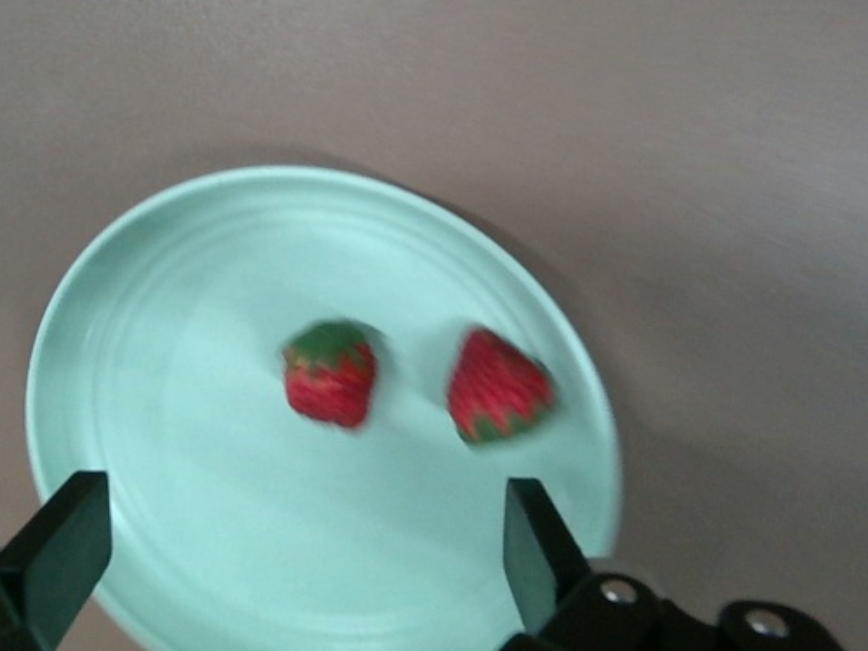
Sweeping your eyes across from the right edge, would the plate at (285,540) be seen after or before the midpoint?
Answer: after
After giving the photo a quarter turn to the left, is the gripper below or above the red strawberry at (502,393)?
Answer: below
